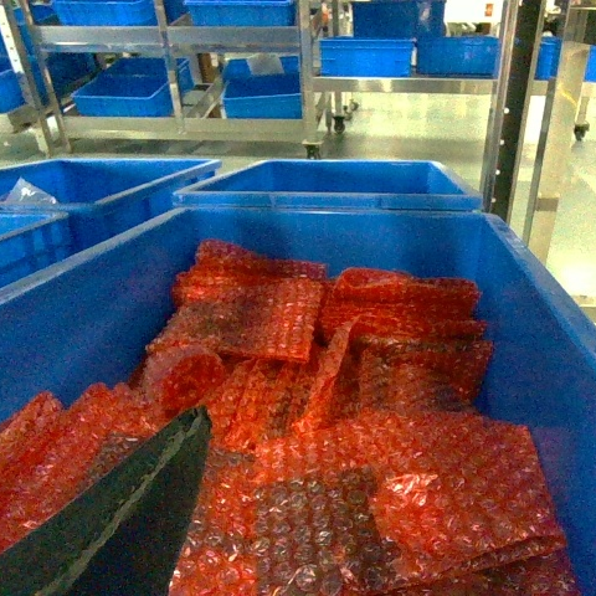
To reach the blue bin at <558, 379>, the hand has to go right.
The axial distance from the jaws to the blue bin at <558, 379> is 14 cm.
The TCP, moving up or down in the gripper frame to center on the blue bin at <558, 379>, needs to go 10 cm down.
